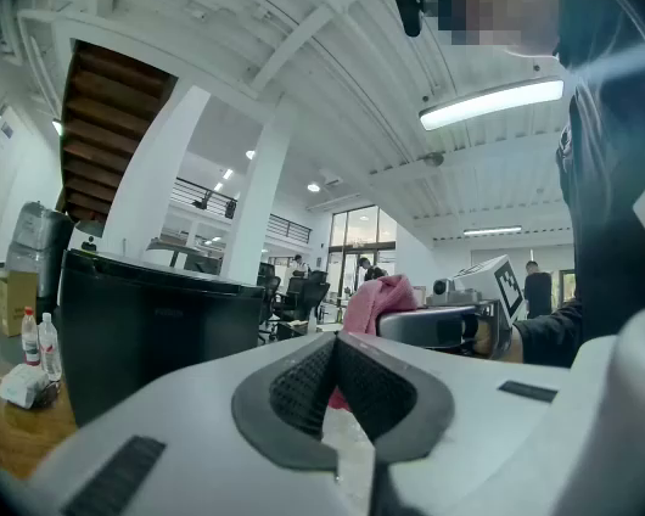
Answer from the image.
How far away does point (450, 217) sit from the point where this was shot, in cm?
333.8 cm

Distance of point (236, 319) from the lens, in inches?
16.1 in

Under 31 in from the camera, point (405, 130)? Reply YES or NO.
NO

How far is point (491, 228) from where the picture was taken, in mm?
2875 mm

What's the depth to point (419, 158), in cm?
200.8 cm

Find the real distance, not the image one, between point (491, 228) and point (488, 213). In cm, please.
32.8 cm

